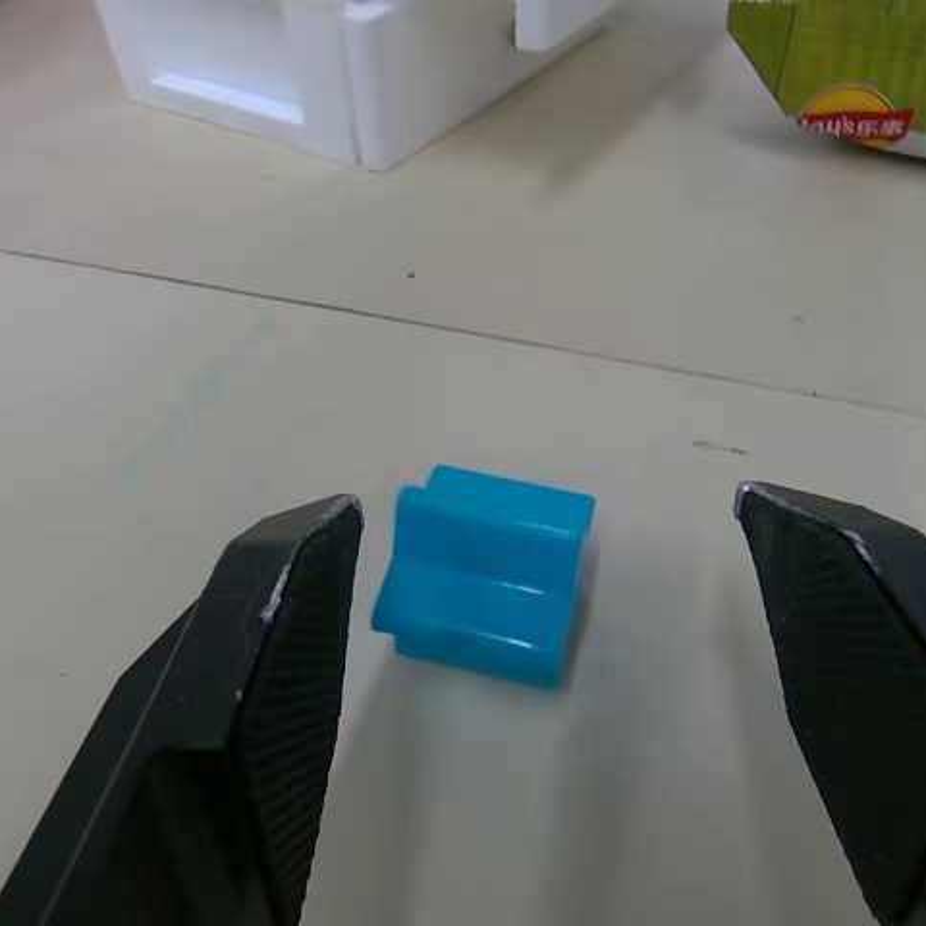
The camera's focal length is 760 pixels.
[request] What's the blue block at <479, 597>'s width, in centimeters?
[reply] Roughly 2.9 cm.
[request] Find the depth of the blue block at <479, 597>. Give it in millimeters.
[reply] The blue block at <479, 597> sits about 116 mm away.
